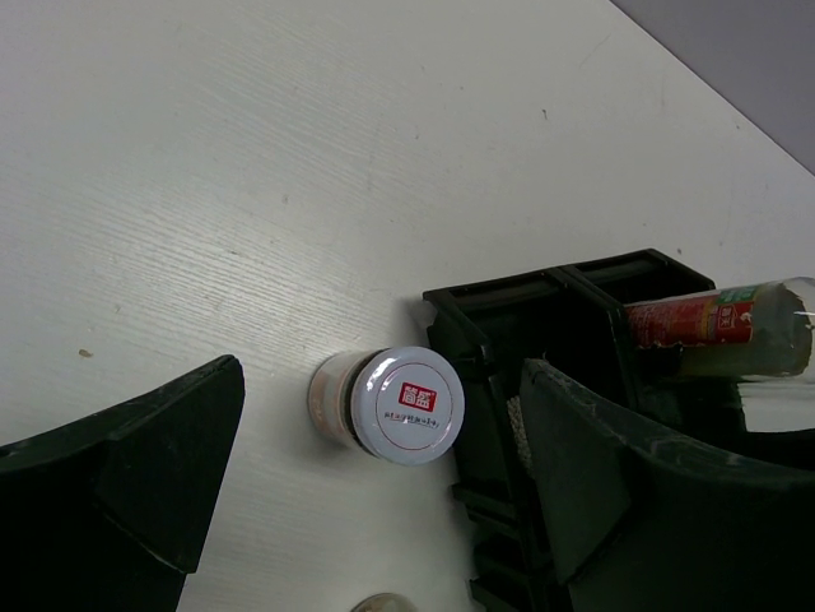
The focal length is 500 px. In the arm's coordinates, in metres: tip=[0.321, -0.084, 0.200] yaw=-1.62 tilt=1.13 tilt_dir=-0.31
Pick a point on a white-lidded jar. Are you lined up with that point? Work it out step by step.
White-lidded jar: at (391, 402)
Going straight down, the gripper lands at: (250, 383)
Offset right in the picture ≈ 0.051 m
Offset up in the picture ≈ -0.011 m
Picture right, in the arm's axes = (cos(yaw), sin(yaw)) = (cos(-1.62), sin(-1.62)) = (-0.049, -0.999)
Picture up, in the arm's axes = (-sin(yaw), cos(yaw)) = (0.999, -0.049)
Move = offset right · picture right + offset up · picture up = 0.051 · (-0.049, -0.999) + (-0.011) · (0.999, -0.049) = (-0.013, -0.050) m
Goal = tip + move = (0.321, -0.084) + (-0.013, -0.050) = (0.308, -0.134) m
Distance to move = √((-0.013)² + (-0.050)²) = 0.052 m
Lined up (within 0.02 m)? 0.052 ≥ 0.02, so no
